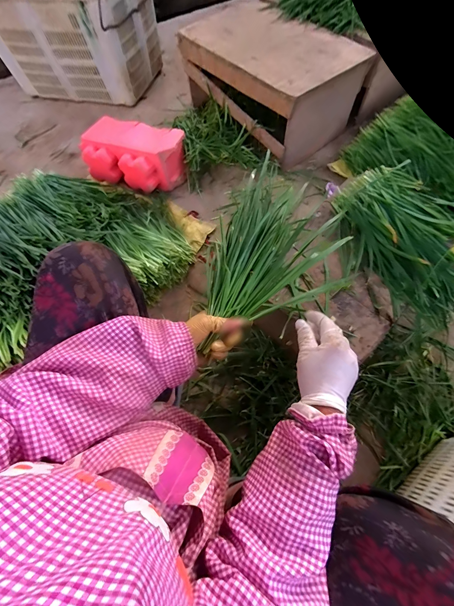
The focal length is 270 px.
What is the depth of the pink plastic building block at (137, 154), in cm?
98.2
